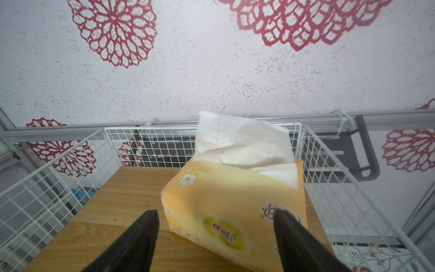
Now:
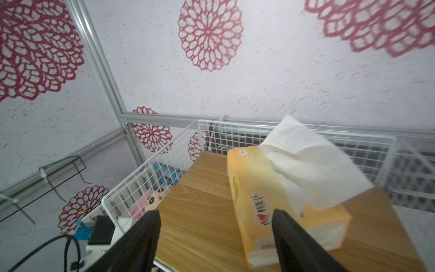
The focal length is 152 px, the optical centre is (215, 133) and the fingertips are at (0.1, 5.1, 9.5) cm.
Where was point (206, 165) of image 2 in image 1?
[119, 186]
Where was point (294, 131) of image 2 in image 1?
[218, 125]
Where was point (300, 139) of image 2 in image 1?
[227, 132]
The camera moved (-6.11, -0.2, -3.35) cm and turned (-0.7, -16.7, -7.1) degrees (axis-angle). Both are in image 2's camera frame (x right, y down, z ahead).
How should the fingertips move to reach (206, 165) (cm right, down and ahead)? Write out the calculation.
In image 1: (119, 186)
Lens distortion: small
Without the rotation = (119, 186) rotated by (0.7, 16.7, 7.1) degrees = (168, 169)
Shift in x = 168 - 206 = -38 px
Pixels from centre = 168 - 215 = -47 px
Depth = (focal length × move right - pixels from centre × move ahead) / shift = (152 × (-6.11) - (-47) × (-3.35)) / (-38) = (-928.72 - 157.45) / (-38) = -1086.17 / (-38) = 28.6 cm
Right of the camera ≈ -1.7 cm
Down from the camera ≈ 5.7 cm
Offset = (right, down, depth) - fingertips = (-1.7, 5.7, 28.6) - (0.1, 5.1, 9.5) = (-1.8, 0.6, 19.1) cm
Between the fingers? no
